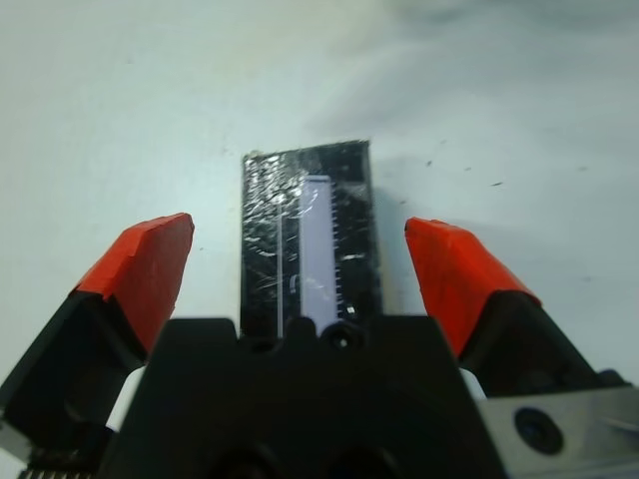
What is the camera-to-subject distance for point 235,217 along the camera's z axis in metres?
0.192

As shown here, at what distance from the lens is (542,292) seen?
0.140m

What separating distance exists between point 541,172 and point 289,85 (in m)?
0.164

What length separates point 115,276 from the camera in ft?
0.250

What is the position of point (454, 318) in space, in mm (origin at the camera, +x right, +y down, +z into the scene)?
(45, 20, 87)

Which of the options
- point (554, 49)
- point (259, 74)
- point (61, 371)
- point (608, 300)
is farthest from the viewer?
point (259, 74)

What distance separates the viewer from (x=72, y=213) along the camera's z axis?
22.9cm

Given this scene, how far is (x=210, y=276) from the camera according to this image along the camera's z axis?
0.185 meters

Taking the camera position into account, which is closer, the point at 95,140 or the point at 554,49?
the point at 554,49

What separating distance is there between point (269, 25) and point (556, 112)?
0.675 feet

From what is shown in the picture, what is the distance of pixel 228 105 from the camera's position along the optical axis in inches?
8.64

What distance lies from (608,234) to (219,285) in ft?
0.664

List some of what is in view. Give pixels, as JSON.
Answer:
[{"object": "narrow shiny pale strip window", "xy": [316, 245]}]

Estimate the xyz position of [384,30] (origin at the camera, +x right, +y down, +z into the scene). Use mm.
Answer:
(58, -151, 205)

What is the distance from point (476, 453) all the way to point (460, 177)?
15.4 centimetres

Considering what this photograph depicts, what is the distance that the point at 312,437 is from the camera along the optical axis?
4.3 centimetres

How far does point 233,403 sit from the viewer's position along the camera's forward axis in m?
0.047

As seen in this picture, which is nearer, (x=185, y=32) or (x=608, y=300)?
(x=608, y=300)
